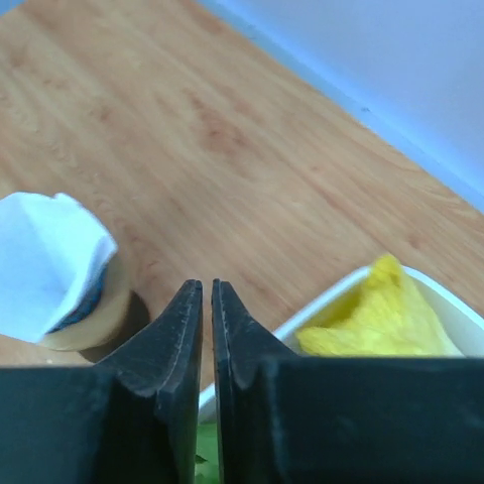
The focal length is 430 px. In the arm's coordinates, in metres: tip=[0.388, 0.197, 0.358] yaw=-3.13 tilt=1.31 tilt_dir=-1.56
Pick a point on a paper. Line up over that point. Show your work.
Paper: at (39, 247)
Going straight down, the gripper lands at: (214, 390)
Offset right in the picture ≈ -0.131 m
Offset up in the picture ≈ 0.089 m
Picture right, in the arm's axes = (cos(yaw), sin(yaw)) = (cos(-3.13), sin(-3.13)) = (-1.000, -0.012)
Picture up, in the arm's axes = (-sin(yaw), cos(yaw)) = (0.012, -1.000)
Move = offset right × picture right + offset up × picture up = -0.131 × (-1.000, -0.012) + 0.089 × (0.012, -1.000) = (0.132, -0.087) m
Target = tip + move = (0.388, 0.197) + (0.132, -0.087) = (0.520, 0.110) m
Distance to move = √(0.132² + (-0.087)²) = 0.158 m
Lined up already (within 0.02 m)? 0.158 ≥ 0.02, so no
